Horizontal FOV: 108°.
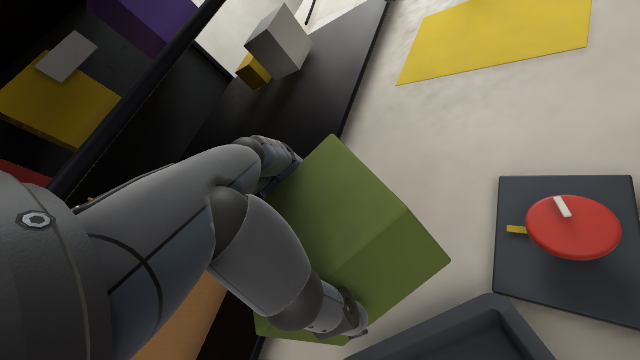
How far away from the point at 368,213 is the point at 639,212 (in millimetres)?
324

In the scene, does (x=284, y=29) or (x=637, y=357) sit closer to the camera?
(x=637, y=357)

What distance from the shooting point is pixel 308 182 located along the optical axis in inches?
5.60

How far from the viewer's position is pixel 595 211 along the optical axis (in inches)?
8.64

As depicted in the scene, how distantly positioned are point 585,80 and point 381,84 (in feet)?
1.164

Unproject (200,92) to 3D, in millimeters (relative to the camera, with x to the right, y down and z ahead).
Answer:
(-670, -491, 1321)

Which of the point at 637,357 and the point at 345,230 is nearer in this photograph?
the point at 345,230

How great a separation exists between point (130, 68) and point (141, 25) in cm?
55.3

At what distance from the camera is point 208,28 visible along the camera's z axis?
2491 millimetres

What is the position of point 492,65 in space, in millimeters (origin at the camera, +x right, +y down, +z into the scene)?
(308, -204, 421)

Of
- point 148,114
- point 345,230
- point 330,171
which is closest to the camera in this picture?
point 345,230

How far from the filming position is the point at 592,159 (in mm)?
276

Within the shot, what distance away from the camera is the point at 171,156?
1.216 metres

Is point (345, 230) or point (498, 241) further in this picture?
point (498, 241)

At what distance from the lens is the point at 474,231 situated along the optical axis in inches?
12.23

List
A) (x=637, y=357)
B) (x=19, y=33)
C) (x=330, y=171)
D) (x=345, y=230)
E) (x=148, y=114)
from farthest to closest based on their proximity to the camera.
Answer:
(x=148, y=114), (x=19, y=33), (x=637, y=357), (x=330, y=171), (x=345, y=230)

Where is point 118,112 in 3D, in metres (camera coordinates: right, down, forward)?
(-0.216, -0.072, 0.253)

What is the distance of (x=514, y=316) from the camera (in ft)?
0.680

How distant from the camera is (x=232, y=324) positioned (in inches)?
17.01

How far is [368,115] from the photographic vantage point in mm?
559

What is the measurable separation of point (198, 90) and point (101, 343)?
1.521 m

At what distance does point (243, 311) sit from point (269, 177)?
38.6cm

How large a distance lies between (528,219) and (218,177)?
30.6 centimetres
